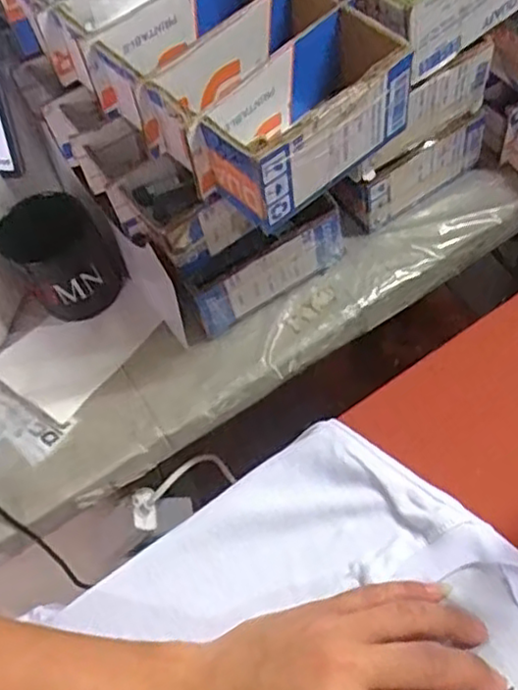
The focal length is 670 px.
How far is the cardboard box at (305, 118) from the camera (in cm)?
49.0
